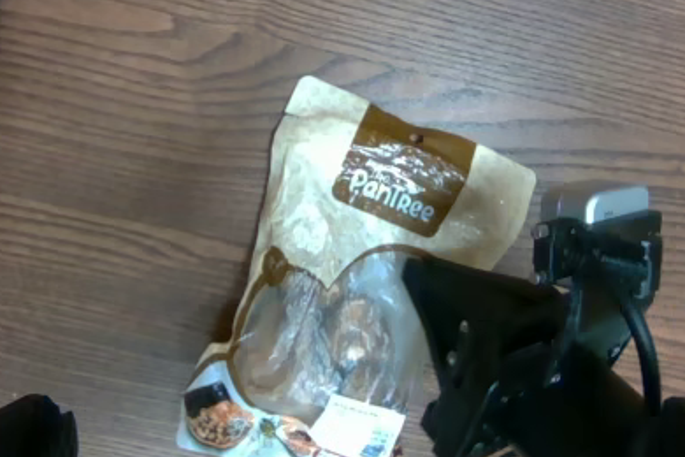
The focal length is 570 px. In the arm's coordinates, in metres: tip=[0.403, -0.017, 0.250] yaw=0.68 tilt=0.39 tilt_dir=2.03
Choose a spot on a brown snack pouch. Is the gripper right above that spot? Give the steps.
Brown snack pouch: pixel (387, 192)
Going straight down, the gripper lands at: (303, 254)
Error right in the image ≈ 0.050 m
Error up in the image ≈ 0.036 m
Image right, in the arm's axes = (cos(yaw), sin(yaw)) = (cos(0.68), sin(0.68)) = (0.778, 0.629)
Image up, in the arm's axes = (-sin(yaw), cos(yaw)) = (-0.629, 0.778)
Move = error right * image right + error up * image up = 0.050 * (0.778, 0.629) + 0.036 * (-0.629, 0.778) = (0.016, 0.059) m
Goal = tip + move = (0.403, -0.017) + (0.016, 0.059) = (0.419, 0.042) m
Length of the move = sqrt(0.016^2 + 0.059^2) = 0.061 m
Lined up (within 0.02 m)? 0.061 >= 0.02, so no
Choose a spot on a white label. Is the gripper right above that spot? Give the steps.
White label: pixel (357, 429)
Going straight down, the gripper lands at: (303, 254)
Error right in the image ≈ 0.031 m
Error up in the image ≈ -0.101 m
Image right, in the arm's axes = (cos(yaw), sin(yaw)) = (cos(0.68), sin(0.68)) = (0.778, 0.629)
Image up, in the arm's axes = (-sin(yaw), cos(yaw)) = (-0.629, 0.778)
Move = error right * image right + error up * image up = 0.031 * (0.778, 0.629) + (-0.101) * (-0.629, 0.778) = (0.088, -0.059) m
Goal = tip + move = (0.403, -0.017) + (0.088, -0.059) = (0.491, -0.076) m
Length of the move = sqrt(0.088^2 + (-0.059)^2) = 0.106 m
Lined up (within 0.02 m)? 0.106 >= 0.02, so no
